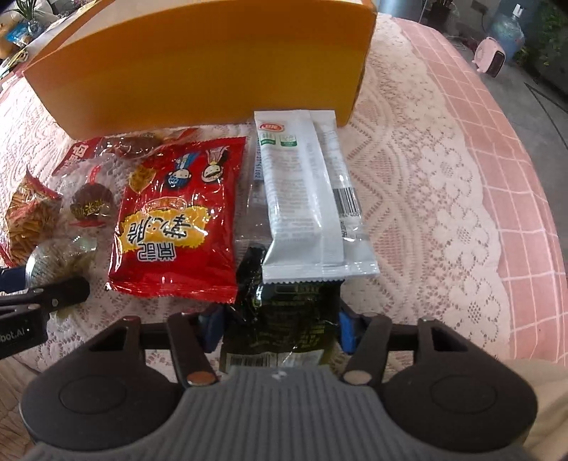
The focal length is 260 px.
| range to the point at 211,296 | 13.7cm |
| camera distance difference the point at 389,163 vs the point at 154,293 | 5.8cm |
| closest to lens, the point at 361,222 or the point at 192,324 | The point at 192,324 |
| point-to-point distance the point at 192,324–the point at 211,296 | 4.4cm |
